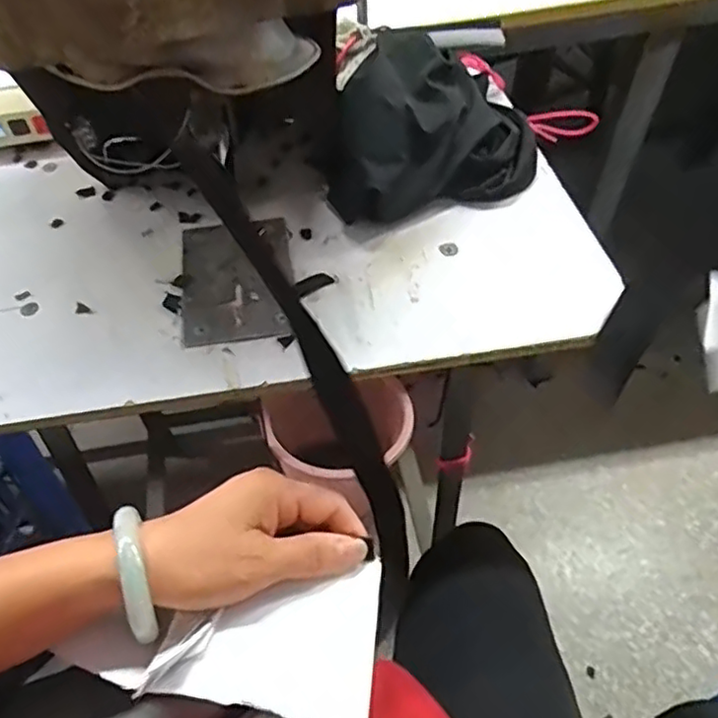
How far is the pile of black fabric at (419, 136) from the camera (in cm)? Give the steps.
Edge pixels: (333, 141), (536, 140)
Actual size ≈ 18.6 cm
Size in the image = √((536 - 333)² + (141 - 140)²) = 203 px
Focal length ≈ 660 px
Depth = focal length × actual size / size in the image = 660 × 18.6 / 203 = 60.5 cm
